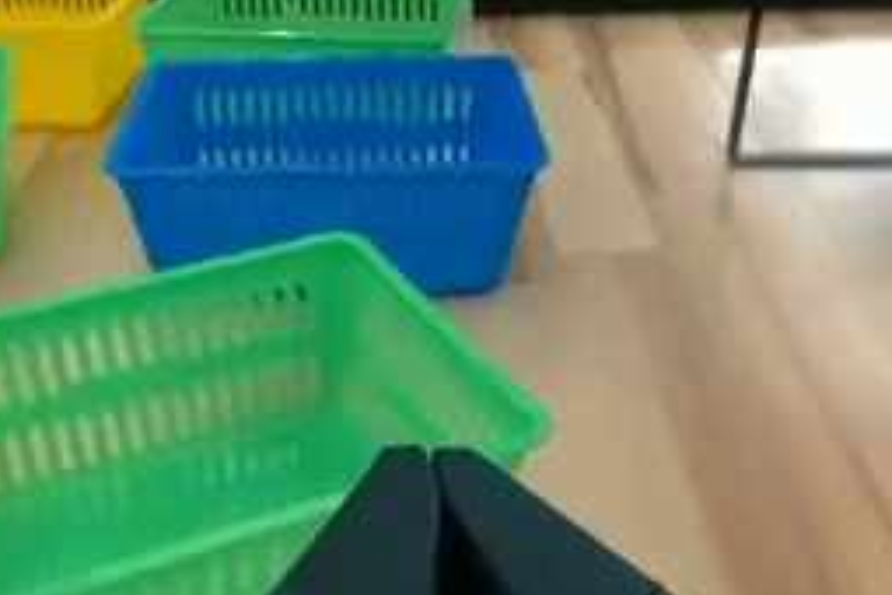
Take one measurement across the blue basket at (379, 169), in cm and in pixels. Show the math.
Actual size: about 14.1 cm
Opposite edges: (113, 175), (533, 175)
Size in pixels = 533 - 113 = 420 px
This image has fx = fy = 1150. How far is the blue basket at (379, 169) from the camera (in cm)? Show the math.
Distance from the camera = focal length * actual size / size in pixels = 1150 * 14.1 / 420 = 38.6 cm
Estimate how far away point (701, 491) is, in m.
0.33
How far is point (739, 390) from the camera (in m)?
0.37
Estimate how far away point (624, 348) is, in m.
0.39
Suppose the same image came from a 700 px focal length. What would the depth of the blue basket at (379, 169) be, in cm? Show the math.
Distance from the camera = focal length * actual size / size in pixels = 700 * 14.1 / 420 = 23.5 cm
